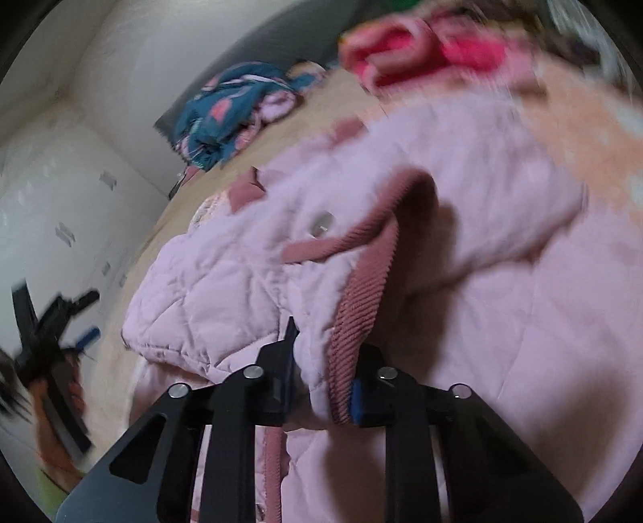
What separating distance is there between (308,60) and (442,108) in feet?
5.511

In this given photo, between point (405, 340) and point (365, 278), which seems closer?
point (365, 278)

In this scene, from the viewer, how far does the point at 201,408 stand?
6.2 centimetres

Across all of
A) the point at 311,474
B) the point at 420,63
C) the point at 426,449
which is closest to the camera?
the point at 426,449

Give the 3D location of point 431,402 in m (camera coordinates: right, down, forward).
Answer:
(0.035, 0.043, 0.063)

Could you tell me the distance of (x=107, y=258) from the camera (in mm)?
1651

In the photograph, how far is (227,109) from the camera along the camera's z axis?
0.861 m

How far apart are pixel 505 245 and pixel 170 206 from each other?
1.631m

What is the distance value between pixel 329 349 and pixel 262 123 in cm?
103.9

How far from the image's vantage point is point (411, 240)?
126mm

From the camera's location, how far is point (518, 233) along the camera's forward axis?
103mm

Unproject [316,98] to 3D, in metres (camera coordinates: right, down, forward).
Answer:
(-0.016, -0.634, 0.790)

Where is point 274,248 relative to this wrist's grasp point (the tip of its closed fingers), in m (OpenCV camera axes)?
(-0.034, -0.048, 0.048)

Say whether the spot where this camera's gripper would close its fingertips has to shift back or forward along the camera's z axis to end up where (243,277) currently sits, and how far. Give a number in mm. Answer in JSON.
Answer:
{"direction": "forward", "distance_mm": 45}

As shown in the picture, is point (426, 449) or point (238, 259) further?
point (238, 259)

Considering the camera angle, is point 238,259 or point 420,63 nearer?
point 238,259

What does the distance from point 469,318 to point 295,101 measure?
3.190 ft

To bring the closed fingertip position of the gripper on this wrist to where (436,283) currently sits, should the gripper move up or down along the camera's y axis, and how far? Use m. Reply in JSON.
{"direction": "up", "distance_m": 0.026}

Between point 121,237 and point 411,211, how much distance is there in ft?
8.668

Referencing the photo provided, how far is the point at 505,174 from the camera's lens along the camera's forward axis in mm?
116

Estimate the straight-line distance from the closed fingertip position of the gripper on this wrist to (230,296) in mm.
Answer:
77

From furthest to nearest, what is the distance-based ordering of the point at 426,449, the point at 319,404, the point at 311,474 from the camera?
the point at 311,474 > the point at 319,404 > the point at 426,449

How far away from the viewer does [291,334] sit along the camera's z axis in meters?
0.102

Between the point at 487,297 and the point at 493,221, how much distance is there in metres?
0.042

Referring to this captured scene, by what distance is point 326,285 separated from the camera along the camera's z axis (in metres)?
0.103

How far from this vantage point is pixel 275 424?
2.51 inches

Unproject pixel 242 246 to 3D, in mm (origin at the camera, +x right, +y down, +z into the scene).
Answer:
(-63, -14, 194)
